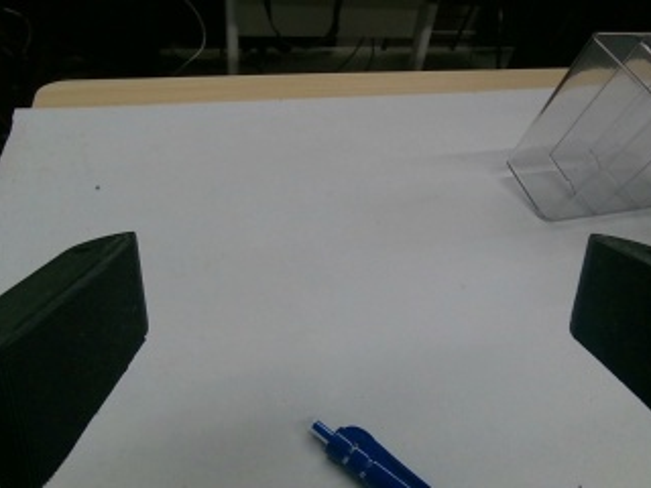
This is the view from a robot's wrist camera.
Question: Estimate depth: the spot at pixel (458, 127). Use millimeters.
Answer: The spot at pixel (458, 127) lies at roughly 386 mm from the camera.

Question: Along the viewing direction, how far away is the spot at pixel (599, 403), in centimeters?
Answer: From where the picture was taken, the spot at pixel (599, 403) is about 20.3 cm away.

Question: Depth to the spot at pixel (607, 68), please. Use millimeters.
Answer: The estimated depth of the spot at pixel (607, 68) from the camera is 271 mm.

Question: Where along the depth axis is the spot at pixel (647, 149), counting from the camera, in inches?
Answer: The range from the camera to the spot at pixel (647, 149) is 11.2 in.

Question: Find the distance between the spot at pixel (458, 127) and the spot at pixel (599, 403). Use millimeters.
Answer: The Euclidean distance from the spot at pixel (458, 127) to the spot at pixel (599, 403) measures 255 mm.

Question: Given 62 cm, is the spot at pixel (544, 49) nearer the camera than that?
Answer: No

